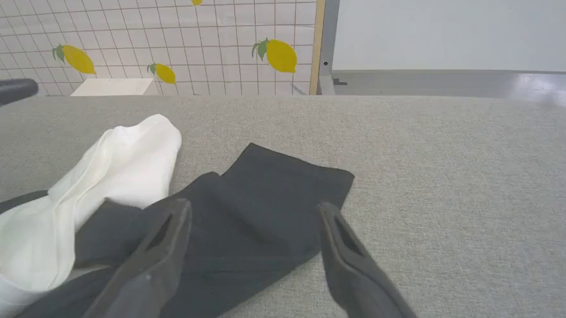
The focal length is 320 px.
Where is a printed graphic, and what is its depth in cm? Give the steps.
Location: (282, 59)
Edges: (258, 42), (295, 65)
Apparent size = √((295 - 258)² + (65 - 42)²) = 44 px
Physical size ≈ 11.0 cm
Depth = focal length · physical size / apparent size = 320 · 11.0 / 44 = 80.0 cm
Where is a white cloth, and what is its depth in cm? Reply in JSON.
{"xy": [6, 261], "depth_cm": 18.8}
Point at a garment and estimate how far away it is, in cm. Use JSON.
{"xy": [254, 240], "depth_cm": 22.4}
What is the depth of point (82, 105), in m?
0.387
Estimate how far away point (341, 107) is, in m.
0.357
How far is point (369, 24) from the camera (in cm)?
85.8
